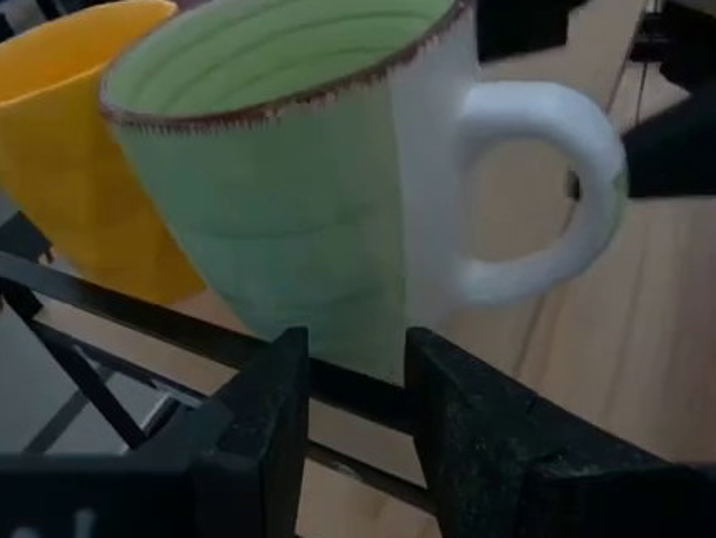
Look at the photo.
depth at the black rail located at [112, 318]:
0.165 m.
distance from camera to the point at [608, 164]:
0.113 m.
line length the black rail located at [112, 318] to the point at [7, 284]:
0.065 m.
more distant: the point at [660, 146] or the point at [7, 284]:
The point at [7, 284].
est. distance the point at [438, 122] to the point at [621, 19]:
0.268 m.
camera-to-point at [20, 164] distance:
0.155 m.
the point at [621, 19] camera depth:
0.313 m.
